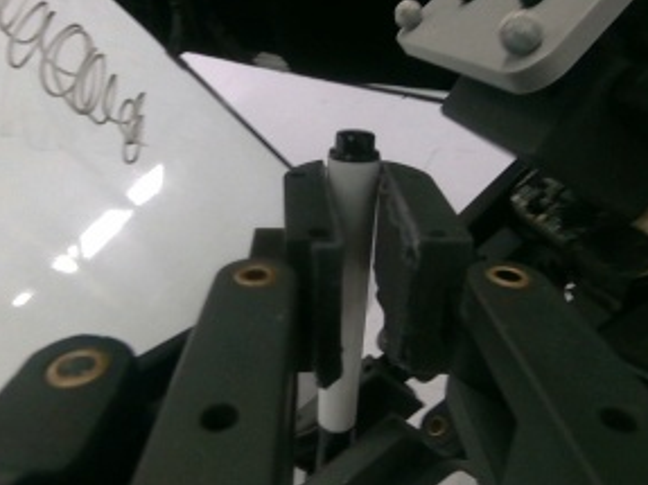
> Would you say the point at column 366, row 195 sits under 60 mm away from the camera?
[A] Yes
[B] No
[B]
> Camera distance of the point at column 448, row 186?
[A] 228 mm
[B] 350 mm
[B]
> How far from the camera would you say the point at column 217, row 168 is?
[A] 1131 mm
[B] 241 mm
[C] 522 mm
[B]
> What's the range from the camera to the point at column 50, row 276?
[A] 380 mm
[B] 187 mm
[B]
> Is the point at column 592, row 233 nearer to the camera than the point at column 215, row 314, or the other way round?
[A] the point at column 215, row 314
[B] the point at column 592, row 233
[A]
